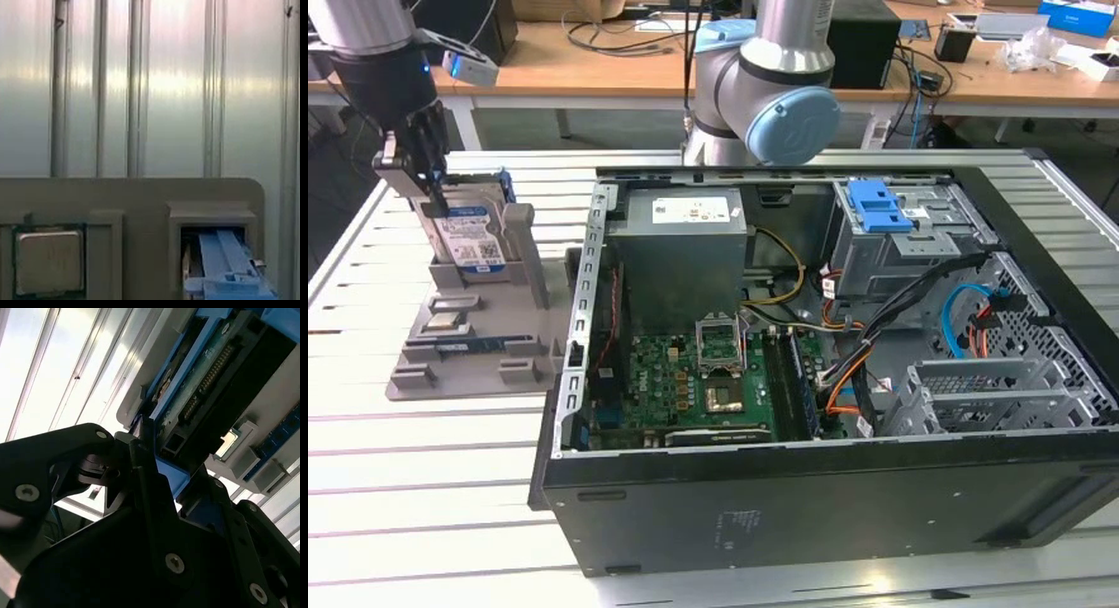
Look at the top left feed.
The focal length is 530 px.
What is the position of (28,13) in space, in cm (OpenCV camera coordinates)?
(-6.3, -7.1, 28.2)

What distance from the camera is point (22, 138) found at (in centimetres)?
28.1

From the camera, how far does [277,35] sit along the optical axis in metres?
0.272

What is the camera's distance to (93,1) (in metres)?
0.279

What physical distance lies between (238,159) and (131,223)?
0.208 feet

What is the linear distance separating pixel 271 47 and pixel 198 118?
0.053 meters

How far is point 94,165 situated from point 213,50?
86 millimetres

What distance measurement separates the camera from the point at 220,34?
276 millimetres

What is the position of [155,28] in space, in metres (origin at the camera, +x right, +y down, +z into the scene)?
(0.003, -0.063, 0.276)

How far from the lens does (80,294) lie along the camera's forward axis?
270 millimetres

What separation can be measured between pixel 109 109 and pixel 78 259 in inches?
3.04

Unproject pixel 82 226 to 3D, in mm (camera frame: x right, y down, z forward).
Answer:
(-33, 38, 268)

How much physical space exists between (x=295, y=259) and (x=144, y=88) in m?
0.118

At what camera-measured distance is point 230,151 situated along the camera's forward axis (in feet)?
0.896

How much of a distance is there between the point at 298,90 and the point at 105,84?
101mm

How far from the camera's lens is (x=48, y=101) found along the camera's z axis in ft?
0.918

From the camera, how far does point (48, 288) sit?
263 millimetres

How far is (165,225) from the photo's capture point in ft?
0.876
